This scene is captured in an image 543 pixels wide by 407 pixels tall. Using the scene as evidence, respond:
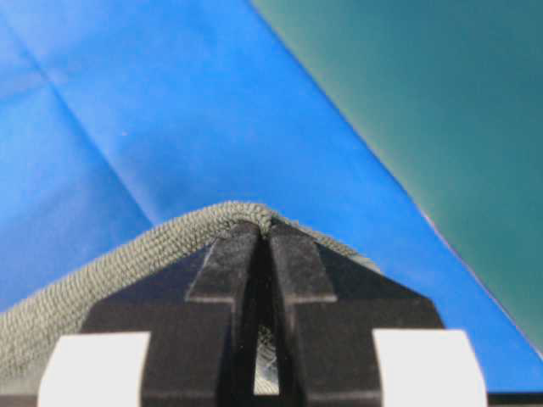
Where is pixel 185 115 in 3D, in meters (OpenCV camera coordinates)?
(-0.053, -0.061, 0.351)

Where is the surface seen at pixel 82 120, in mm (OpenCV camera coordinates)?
(-117, -57, 348)

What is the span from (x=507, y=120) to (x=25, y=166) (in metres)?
0.288

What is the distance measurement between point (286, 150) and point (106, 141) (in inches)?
4.42

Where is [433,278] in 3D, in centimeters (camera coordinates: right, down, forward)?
(9.7, 3.9, 32.2)

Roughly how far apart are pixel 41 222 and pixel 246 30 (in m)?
0.182

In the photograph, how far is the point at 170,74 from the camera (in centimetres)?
36.0

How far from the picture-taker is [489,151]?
320mm

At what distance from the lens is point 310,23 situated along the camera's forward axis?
36.9 centimetres

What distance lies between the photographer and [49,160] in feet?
1.109

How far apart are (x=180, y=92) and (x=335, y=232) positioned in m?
0.135

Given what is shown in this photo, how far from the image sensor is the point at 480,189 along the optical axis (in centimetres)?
32.1

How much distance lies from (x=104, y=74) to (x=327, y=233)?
0.177 meters

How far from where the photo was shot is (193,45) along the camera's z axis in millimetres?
368

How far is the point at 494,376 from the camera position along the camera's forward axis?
0.303 metres

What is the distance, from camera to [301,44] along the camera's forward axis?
36.8cm

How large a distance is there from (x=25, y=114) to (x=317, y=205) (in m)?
0.193

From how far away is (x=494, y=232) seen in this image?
12.45 inches
